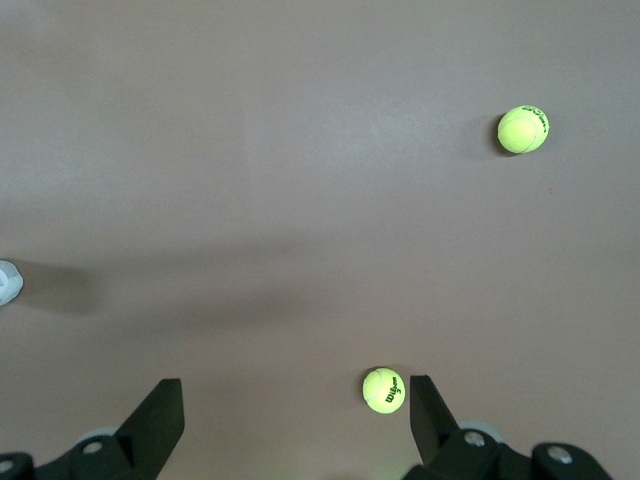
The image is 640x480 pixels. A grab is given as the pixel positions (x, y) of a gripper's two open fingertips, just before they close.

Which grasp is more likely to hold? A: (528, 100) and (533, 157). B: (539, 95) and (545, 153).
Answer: A

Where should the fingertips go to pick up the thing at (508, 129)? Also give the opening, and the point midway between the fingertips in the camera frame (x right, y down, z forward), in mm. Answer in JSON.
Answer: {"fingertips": [[515, 101], [524, 158]], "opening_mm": 84, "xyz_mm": [292, -165, 570]}

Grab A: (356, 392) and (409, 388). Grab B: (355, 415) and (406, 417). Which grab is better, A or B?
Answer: A

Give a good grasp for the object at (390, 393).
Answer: [[357, 395], [408, 381]]

